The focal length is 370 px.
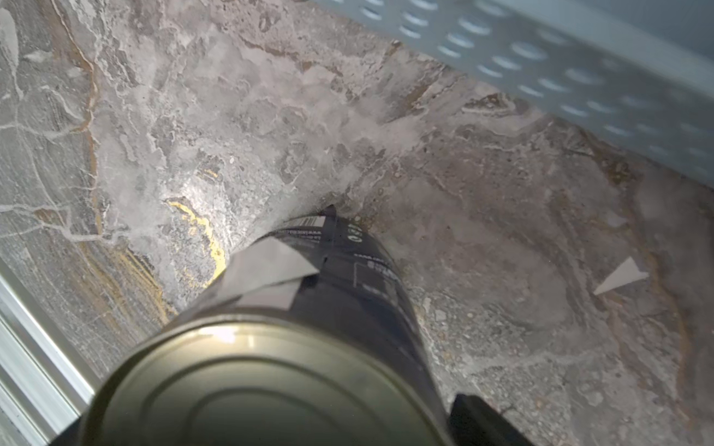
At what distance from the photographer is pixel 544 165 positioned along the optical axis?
15.7 cm

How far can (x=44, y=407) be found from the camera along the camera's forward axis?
0.186 metres

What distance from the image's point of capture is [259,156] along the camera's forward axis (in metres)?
0.159

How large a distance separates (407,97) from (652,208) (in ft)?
0.326

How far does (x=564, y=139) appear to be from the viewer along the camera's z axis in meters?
0.156

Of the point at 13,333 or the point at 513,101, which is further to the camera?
the point at 13,333

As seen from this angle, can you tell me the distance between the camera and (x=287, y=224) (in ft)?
0.531

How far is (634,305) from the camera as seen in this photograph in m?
0.165

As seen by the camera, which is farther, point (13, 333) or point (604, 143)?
point (13, 333)

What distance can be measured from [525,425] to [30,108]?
270 millimetres

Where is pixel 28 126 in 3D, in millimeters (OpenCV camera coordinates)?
(-166, -45, 159)

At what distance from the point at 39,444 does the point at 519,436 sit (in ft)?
0.839

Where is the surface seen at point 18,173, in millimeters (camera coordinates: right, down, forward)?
(-175, -24, 163)

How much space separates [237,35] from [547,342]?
178 millimetres

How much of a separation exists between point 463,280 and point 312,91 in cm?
9.9

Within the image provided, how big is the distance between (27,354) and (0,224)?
70 mm

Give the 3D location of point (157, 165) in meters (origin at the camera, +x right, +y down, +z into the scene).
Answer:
(-0.095, -0.026, 0.161)

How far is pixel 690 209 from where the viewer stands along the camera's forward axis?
0.159 m

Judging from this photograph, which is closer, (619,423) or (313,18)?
(313,18)

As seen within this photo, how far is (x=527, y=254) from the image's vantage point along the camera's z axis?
16.3 cm

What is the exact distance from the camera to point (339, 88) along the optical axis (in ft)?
0.505
